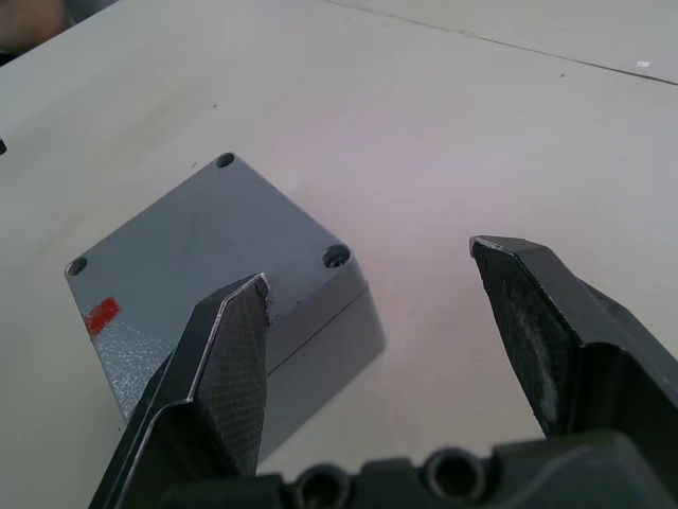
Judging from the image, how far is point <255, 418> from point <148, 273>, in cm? It's about 6.2 centimetres.
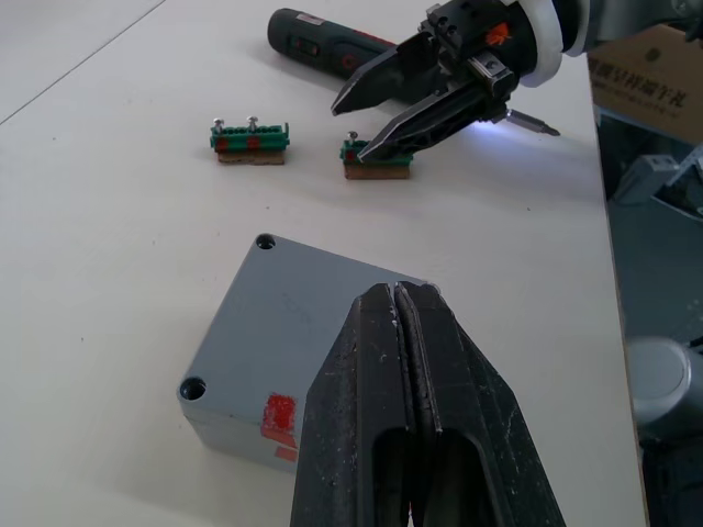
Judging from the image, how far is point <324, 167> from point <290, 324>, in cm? It's about 15.7 centimetres.
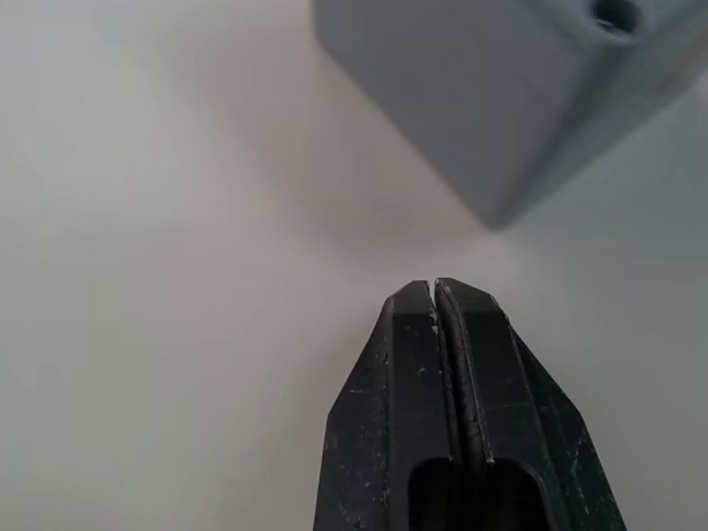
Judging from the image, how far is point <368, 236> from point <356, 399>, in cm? It's about 5.5 centimetres.
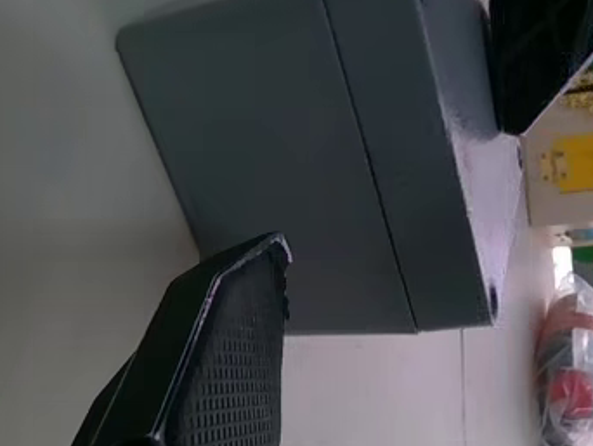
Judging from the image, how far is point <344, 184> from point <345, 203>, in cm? It's about 0.4 centimetres.
